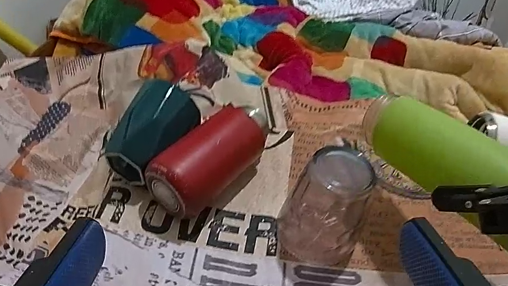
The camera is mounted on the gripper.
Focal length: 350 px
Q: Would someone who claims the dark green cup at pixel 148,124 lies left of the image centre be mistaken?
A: no
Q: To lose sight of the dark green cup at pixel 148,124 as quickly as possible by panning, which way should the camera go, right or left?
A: right
